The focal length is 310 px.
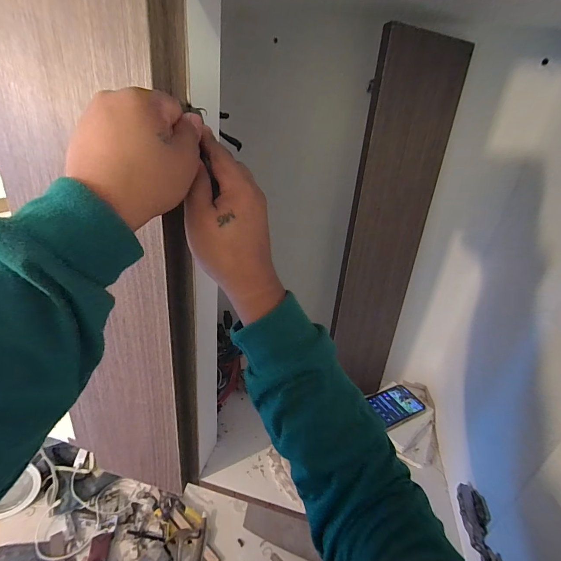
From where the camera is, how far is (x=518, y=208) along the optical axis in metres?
0.524

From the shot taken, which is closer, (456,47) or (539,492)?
(539,492)

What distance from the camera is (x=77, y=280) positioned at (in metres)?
0.184

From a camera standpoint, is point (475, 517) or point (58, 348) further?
point (475, 517)

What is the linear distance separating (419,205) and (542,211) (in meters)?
0.177

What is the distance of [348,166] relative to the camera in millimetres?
574

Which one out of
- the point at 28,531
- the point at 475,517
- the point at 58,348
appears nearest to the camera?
the point at 58,348

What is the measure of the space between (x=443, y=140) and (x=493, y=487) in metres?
0.540

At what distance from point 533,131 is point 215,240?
61.5cm

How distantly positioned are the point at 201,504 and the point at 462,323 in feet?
3.316

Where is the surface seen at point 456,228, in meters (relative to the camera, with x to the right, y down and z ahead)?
(0.344, -0.101, 0.596)

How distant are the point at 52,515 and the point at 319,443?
1163mm

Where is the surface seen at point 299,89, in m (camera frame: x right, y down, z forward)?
(0.035, -0.353, 0.575)

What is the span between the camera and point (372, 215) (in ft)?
1.755

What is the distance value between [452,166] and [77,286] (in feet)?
1.905

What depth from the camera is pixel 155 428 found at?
0.451 meters

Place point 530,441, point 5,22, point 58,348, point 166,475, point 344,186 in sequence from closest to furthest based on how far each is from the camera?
point 58,348, point 5,22, point 530,441, point 166,475, point 344,186

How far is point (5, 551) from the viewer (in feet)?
2.870

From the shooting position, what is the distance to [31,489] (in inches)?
38.79

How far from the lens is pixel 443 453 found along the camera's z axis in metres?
0.592

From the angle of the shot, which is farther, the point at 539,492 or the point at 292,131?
the point at 292,131

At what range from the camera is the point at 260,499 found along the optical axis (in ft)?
1.649

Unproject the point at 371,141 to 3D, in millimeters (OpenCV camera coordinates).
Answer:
(143, -218, 484)
